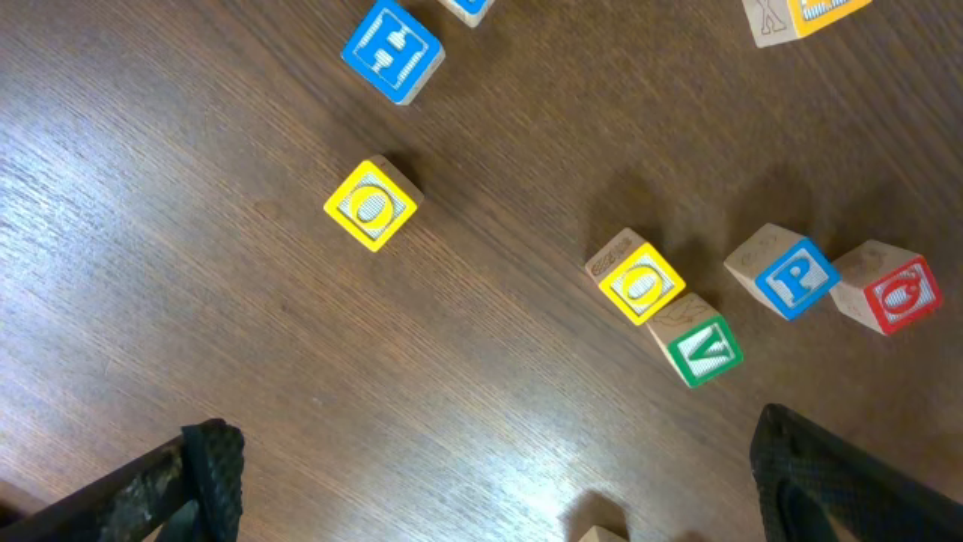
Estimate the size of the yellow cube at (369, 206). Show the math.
Physical size: about 3.5 cm
Edges: (347, 231), (400, 173)
Apparent size = sqrt((400 - 347)^2 + (231 - 173)^2) = 79 px
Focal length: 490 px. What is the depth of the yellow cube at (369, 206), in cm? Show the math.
Distance = focal length * physical size / apparent size = 490 * 3.5 / 79 = 21.7 cm
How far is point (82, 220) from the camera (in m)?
0.245
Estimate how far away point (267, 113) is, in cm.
22.9
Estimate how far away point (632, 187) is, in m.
0.241
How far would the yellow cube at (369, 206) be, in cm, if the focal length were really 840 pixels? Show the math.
Distance = focal length * physical size / apparent size = 840 * 3.5 / 79 = 37.2 cm
